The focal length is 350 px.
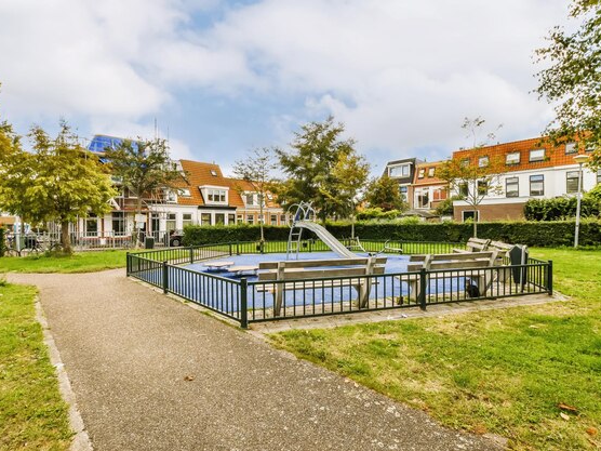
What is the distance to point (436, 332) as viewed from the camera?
561 centimetres

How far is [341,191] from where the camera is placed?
28841 millimetres

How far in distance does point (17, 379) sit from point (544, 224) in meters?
25.0

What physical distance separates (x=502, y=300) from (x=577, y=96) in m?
4.17

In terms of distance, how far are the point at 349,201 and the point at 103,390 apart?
26028mm

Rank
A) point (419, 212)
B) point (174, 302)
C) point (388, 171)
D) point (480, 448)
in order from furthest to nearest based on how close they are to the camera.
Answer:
1. point (388, 171)
2. point (419, 212)
3. point (174, 302)
4. point (480, 448)

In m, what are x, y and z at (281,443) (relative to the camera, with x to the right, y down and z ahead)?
(-0.16, 1.83, 2.93)

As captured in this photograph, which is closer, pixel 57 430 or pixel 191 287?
pixel 57 430

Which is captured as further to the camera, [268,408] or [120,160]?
[120,160]

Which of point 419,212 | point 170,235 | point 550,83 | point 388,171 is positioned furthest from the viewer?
point 388,171

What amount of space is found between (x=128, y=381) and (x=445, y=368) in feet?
12.5

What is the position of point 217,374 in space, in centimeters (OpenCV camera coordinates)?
(-99, 179, 418)

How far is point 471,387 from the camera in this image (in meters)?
3.84

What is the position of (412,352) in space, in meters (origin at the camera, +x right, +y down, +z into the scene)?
(1.54, 1.74, 4.84)

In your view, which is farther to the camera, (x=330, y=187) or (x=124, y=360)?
(x=330, y=187)

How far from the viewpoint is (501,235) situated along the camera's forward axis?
75.6 feet

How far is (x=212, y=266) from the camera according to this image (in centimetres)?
1199

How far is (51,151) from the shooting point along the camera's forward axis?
56.7 ft

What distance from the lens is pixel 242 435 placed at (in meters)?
3.04

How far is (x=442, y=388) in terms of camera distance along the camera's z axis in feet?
12.6

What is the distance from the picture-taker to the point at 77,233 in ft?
86.0

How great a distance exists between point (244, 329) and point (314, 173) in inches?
1042

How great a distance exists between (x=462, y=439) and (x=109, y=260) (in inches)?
670
